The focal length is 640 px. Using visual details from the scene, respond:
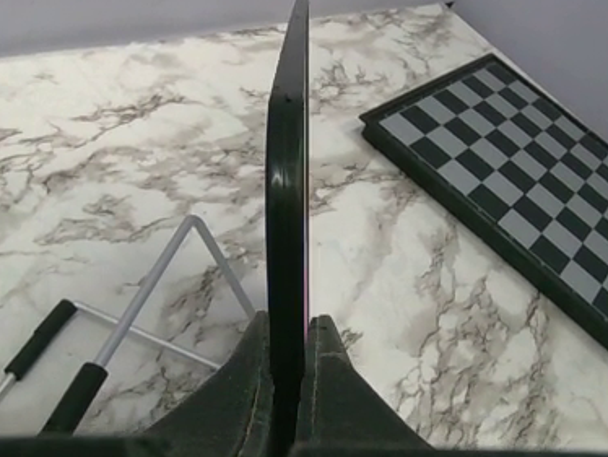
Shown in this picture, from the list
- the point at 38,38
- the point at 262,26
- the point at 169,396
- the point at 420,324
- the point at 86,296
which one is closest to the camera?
the point at 169,396

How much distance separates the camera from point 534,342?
512mm

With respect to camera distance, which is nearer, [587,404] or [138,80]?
[587,404]

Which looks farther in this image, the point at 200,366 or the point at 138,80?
the point at 138,80

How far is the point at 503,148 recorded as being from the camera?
25.97 inches

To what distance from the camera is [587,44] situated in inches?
33.61

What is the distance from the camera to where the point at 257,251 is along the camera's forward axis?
0.463 meters

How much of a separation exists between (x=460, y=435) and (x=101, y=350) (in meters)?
0.240

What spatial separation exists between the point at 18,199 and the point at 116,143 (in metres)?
0.092

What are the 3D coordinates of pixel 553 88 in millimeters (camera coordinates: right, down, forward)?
(357, -199, 902)

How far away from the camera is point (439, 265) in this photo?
0.530 metres

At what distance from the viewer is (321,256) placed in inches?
19.08

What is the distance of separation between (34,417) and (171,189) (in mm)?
196

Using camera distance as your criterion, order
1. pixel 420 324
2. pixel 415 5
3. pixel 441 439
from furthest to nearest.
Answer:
pixel 415 5 > pixel 420 324 > pixel 441 439

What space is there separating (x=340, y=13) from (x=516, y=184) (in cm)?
30.8

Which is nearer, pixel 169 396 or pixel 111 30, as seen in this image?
pixel 169 396

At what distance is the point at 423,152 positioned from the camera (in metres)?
0.597

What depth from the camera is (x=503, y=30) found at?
0.929 m

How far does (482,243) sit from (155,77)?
1.059 ft

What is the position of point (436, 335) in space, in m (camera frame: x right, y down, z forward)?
(0.100, 0.081, 0.475)

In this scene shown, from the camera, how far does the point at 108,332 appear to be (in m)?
0.376

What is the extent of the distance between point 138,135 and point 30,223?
0.403ft

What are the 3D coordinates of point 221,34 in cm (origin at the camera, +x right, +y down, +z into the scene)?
(-8.1, -19.1, 63.7)
